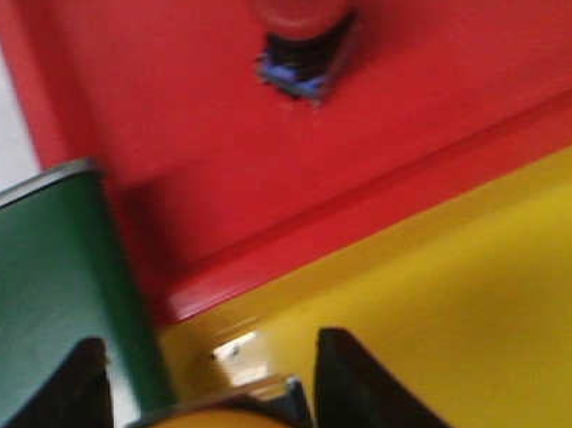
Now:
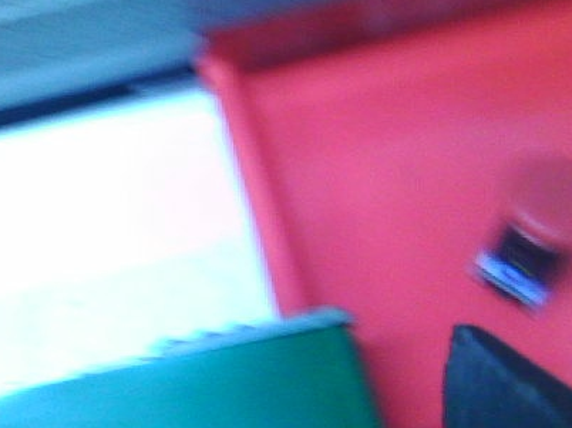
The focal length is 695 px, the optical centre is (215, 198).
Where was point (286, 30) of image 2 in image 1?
out of view
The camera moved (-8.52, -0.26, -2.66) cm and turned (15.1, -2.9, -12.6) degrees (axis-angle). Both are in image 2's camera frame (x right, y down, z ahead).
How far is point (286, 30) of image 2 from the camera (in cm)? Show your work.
In image 1: out of view, so can't triangulate
Estimated depth ~ 37.8 cm
